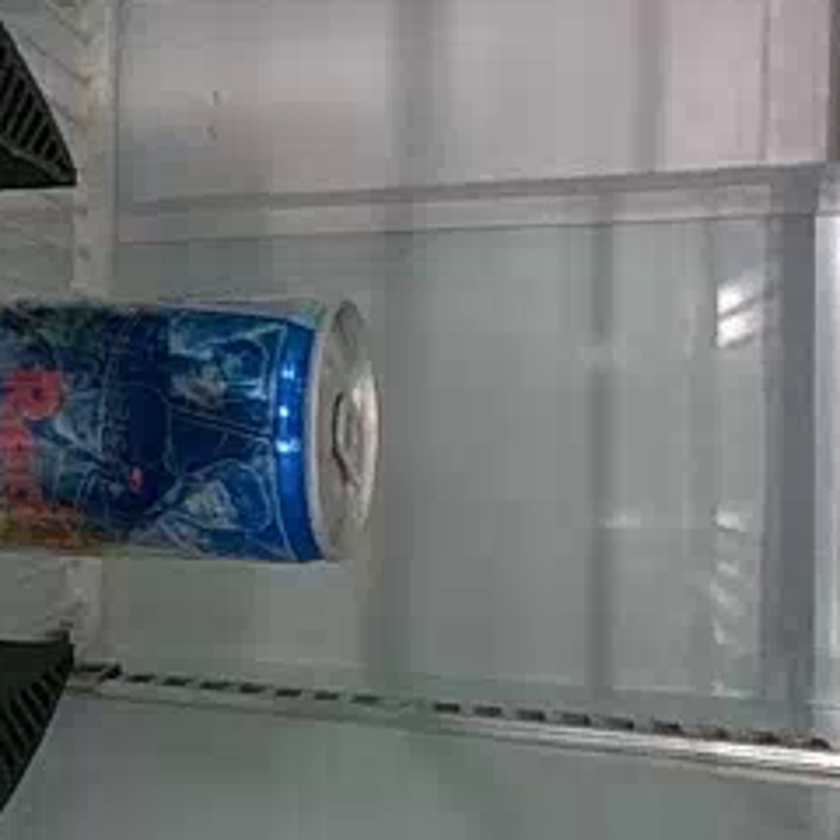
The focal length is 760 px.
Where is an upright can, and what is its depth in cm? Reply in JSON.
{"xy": [176, 432], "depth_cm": 12.9}
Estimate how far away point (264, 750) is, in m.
0.234
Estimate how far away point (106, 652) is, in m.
0.305
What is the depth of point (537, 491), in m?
0.282
